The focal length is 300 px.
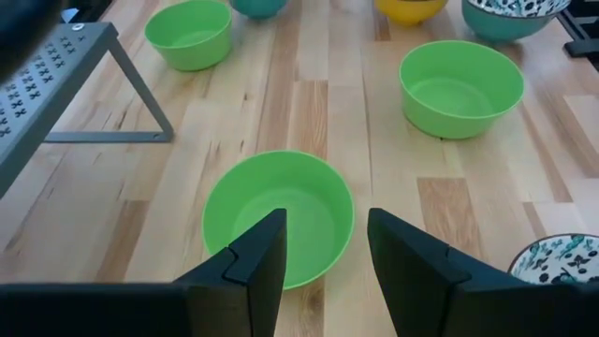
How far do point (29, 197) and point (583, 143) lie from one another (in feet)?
1.895

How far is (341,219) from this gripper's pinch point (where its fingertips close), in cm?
15.4

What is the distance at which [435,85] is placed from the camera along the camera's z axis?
14.29 inches

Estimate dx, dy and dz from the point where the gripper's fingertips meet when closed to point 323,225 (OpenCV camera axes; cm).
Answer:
(0.9, 2.9, 16.3)

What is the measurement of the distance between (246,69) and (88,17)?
0.329 metres

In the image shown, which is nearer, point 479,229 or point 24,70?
point 24,70

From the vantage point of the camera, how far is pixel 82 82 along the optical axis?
219 millimetres

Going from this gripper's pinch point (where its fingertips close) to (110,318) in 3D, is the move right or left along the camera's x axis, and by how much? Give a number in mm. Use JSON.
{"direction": "left", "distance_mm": 33}

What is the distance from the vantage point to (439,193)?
0.934ft

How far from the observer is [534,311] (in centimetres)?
4.0

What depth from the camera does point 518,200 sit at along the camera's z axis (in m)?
0.274

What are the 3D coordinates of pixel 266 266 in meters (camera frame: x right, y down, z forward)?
(-0.008, 0.023, 0.073)

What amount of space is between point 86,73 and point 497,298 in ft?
0.903

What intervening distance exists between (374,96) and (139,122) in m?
0.288

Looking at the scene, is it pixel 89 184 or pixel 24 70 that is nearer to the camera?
pixel 24 70

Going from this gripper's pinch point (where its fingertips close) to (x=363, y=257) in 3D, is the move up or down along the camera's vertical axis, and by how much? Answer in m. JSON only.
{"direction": "down", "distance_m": 0.054}

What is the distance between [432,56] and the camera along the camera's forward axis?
1.138 feet

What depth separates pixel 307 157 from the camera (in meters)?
0.265

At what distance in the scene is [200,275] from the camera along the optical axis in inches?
2.39

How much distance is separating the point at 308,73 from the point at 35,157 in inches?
13.50

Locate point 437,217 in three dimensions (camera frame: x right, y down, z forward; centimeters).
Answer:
(12.2, 4.1, 27.1)

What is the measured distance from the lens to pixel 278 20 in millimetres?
475

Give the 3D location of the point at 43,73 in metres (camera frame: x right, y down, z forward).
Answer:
(-0.183, -0.069, 0.212)

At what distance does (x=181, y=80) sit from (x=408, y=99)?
295mm

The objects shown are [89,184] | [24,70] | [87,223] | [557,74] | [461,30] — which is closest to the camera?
[24,70]

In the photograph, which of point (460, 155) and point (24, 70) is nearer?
point (24, 70)

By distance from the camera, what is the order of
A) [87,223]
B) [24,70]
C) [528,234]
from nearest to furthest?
1. [24,70]
2. [528,234]
3. [87,223]
